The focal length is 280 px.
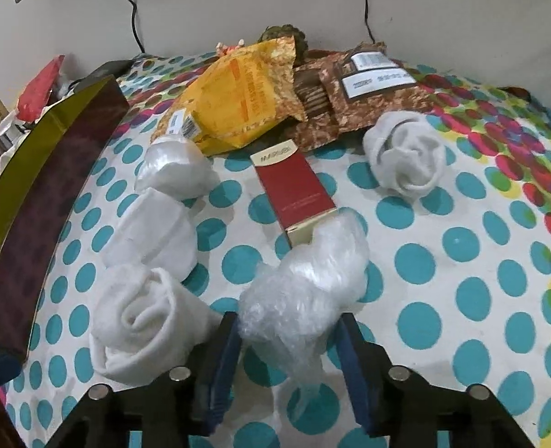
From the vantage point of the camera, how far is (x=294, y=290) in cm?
10.3

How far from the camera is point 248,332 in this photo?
10.3cm

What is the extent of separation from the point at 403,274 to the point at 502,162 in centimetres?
14.0

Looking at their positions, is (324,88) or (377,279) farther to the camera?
(324,88)

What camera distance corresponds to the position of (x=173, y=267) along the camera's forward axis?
141 mm

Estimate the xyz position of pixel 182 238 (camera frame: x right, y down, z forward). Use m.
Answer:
(-0.050, 0.007, 0.145)

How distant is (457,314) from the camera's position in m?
0.118

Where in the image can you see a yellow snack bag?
(242, 98)

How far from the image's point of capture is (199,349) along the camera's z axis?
9.0 cm

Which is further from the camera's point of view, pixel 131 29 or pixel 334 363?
pixel 131 29

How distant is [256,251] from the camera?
0.532ft

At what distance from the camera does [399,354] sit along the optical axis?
11.5cm

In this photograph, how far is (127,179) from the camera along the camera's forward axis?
0.229m

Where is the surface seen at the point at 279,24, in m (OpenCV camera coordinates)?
(0.002, -0.266, 0.304)

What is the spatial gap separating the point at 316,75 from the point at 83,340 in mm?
248

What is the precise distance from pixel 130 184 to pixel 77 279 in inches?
3.64

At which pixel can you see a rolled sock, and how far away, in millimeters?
[142, 317], 91 millimeters

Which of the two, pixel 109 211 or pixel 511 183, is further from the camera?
pixel 109 211

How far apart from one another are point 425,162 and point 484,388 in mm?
114

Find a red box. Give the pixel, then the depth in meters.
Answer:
[296, 189], 0.145 meters
